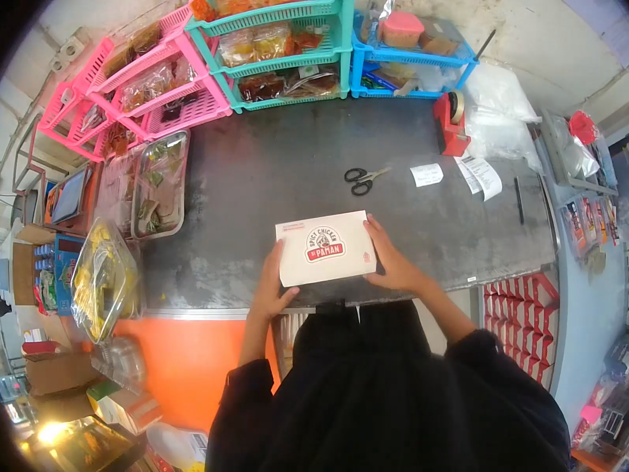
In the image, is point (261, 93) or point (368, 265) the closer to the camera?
point (368, 265)

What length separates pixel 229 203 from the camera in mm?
547

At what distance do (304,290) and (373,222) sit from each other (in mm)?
205

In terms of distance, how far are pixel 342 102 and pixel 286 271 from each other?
0.46 metres

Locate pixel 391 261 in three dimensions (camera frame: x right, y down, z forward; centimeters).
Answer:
(13.4, 4.5, 41.0)

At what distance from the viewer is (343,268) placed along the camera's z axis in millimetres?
420

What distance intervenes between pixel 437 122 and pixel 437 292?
17.17 inches

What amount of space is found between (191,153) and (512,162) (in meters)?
0.91

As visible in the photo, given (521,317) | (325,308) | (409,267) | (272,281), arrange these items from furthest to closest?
(521,317) > (325,308) > (272,281) > (409,267)

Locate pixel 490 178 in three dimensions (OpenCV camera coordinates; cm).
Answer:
(44.0, -15.1, 48.1)

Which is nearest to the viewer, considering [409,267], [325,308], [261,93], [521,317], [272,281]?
[409,267]

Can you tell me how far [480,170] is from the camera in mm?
492

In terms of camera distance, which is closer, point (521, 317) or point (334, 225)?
point (334, 225)

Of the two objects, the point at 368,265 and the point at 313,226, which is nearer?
the point at 368,265

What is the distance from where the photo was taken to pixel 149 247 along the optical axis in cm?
54.0

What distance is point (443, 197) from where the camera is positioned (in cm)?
50.7

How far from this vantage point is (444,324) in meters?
0.35

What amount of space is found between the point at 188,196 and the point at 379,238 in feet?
1.56

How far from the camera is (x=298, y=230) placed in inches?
18.12

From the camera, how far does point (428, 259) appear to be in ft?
1.60

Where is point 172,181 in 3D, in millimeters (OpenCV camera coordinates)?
(-393, -151, 570)

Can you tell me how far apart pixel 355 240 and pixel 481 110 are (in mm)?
501

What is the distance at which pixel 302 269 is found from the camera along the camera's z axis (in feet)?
1.41
